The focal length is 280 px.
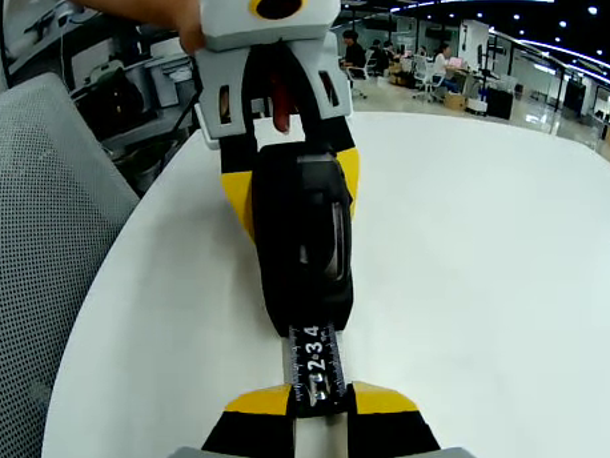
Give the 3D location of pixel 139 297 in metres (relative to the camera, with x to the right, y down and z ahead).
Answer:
(-0.119, 0.047, 0.174)

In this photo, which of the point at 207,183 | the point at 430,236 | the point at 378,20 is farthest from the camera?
the point at 378,20

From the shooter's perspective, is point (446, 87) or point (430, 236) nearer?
point (430, 236)

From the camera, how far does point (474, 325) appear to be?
143 millimetres

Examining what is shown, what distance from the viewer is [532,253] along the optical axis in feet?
0.621

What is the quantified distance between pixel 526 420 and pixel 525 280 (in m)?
0.113

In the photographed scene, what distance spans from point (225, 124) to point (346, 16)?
6.237 m

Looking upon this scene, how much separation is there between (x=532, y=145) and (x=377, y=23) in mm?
5876

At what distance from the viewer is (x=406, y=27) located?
177.25 inches

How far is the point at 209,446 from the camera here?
0.057 m

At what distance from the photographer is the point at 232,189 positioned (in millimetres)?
159

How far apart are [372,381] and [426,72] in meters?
5.251

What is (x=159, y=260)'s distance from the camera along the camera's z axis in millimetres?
205

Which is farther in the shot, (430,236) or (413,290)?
(430,236)

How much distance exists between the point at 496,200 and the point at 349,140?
0.201m

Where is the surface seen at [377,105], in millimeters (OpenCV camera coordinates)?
(954, -1669, 3461)

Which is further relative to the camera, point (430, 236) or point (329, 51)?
point (430, 236)

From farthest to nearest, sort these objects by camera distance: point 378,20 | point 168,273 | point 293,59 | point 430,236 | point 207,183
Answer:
point 378,20 > point 207,183 > point 430,236 > point 168,273 > point 293,59

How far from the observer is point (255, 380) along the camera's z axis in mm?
127

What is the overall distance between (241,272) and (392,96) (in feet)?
15.198

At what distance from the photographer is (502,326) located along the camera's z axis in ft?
0.454

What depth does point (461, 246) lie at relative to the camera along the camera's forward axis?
0.658 feet

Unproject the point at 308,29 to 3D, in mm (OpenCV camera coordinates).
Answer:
(1, -120, 140)
